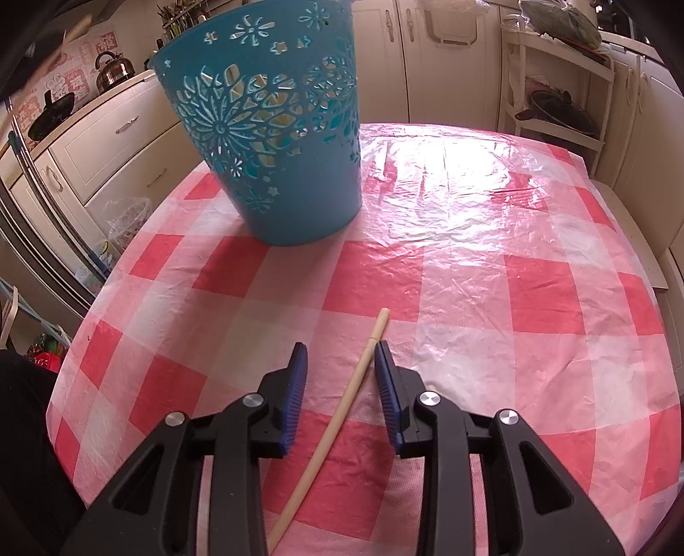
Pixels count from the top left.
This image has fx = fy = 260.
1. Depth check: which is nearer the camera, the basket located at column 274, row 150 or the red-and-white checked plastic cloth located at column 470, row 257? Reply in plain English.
The basket is the nearer one.
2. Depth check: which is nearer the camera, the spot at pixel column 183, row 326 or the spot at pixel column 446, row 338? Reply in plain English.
The spot at pixel column 446, row 338 is the nearer one.
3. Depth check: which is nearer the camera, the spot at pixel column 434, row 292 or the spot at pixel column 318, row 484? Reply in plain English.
The spot at pixel column 318, row 484 is the nearer one.
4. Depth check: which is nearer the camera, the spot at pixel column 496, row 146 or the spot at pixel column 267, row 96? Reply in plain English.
The spot at pixel column 267, row 96 is the nearer one.
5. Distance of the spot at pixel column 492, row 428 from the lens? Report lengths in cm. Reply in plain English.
About 6.5 cm from the camera.
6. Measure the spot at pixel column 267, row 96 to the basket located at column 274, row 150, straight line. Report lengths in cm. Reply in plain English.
It comes to 3.1 cm.
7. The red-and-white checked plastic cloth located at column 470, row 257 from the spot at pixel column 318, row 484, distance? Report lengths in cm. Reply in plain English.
Around 15.6 cm, point to point.
